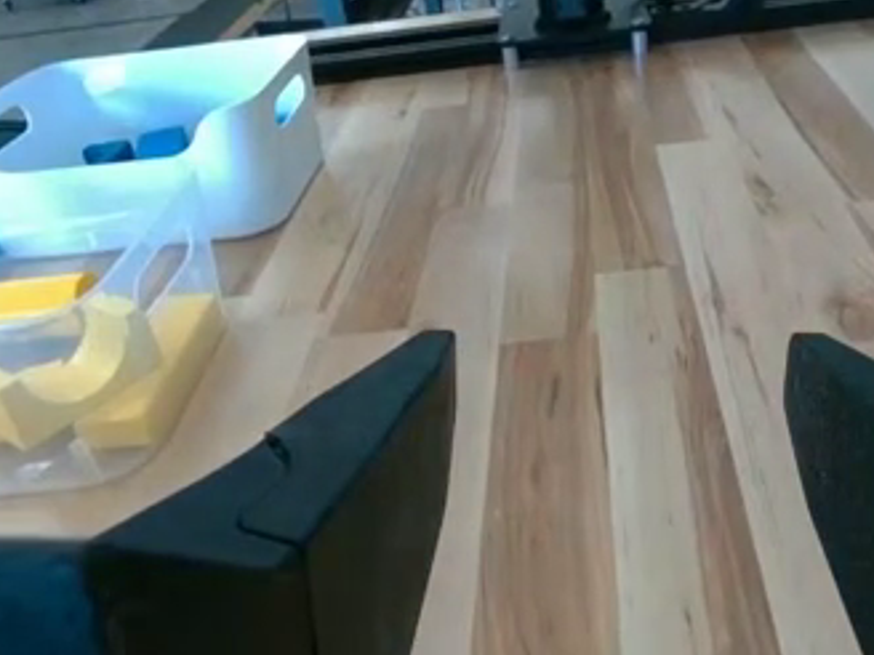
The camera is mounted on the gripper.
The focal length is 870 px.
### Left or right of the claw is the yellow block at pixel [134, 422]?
Left, I think.

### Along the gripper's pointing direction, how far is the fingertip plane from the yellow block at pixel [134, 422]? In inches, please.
The yellow block at pixel [134, 422] is 7.9 in ahead.

